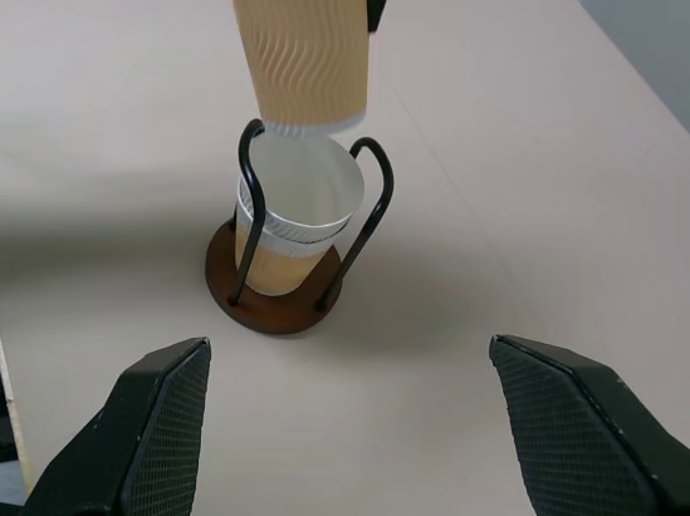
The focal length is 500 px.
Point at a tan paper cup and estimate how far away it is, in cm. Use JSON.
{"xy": [307, 47], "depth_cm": 21.3}
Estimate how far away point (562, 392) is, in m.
0.077
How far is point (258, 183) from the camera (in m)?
0.252
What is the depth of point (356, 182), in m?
0.286
